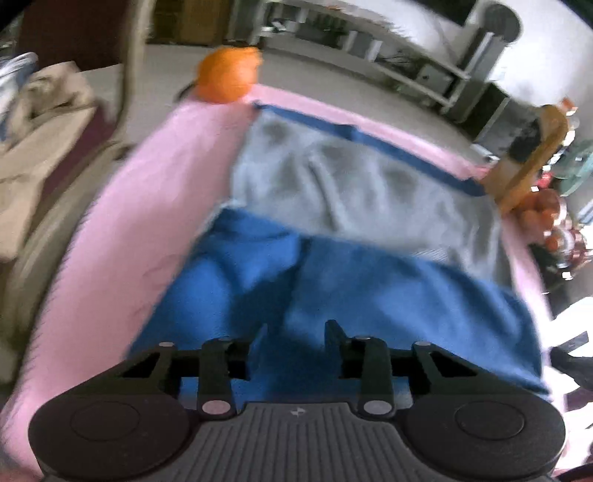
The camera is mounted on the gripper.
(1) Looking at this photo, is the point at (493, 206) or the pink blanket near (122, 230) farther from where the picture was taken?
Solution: The point at (493, 206) is the farther one.
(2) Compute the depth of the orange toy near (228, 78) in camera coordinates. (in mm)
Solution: Close to 339 millimetres.
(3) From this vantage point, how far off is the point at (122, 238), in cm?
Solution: It's about 22 centimetres away.
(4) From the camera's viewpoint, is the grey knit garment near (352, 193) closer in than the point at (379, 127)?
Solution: Yep.
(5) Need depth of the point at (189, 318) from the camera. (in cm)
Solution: Roughly 17 centimetres from the viewpoint.
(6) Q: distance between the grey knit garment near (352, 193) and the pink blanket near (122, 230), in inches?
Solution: Around 10 inches.
